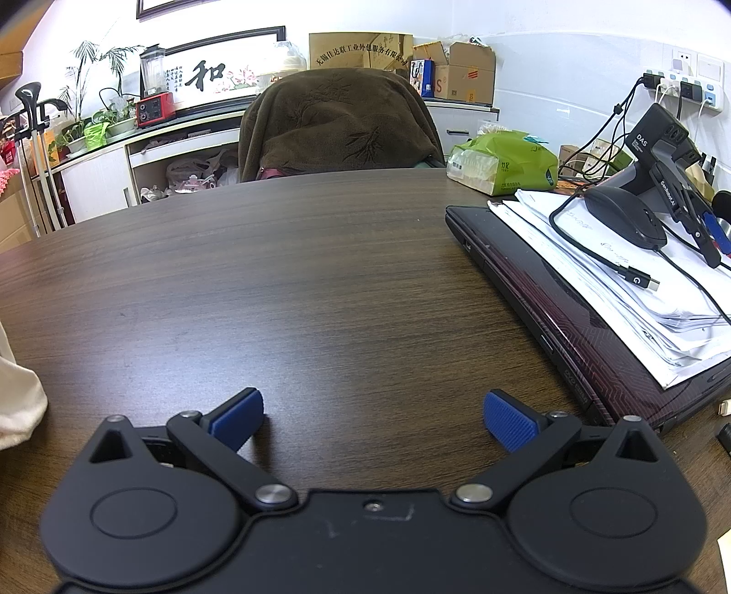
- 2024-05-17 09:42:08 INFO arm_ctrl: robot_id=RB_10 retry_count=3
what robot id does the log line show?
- the robot id is RB_10.
- What's the depth to the mouse at (625, 216)? Roughly is fine.
- 234 mm.
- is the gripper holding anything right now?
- no, its jaws are open and there's nothing between them.
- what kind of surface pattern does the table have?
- it has a dark brown wood grain.
- is the spot at (482, 483) behind the tissue pack at (502, 167) depth-wise
- No.
- Tell me the distance from the camera to the closed dark laptop at (571, 328). Roughly is fine.
- 165 mm.
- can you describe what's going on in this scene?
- it's a dark wooden table in a room, with a laptop, papers and some cabled gadgets piled up on the right. behind the table there's a chair with a brown cover over it, and a long cabinet holding plants, cardboard boxes and a framed picture. a black gripper with blue pads reaches in from the bottom.
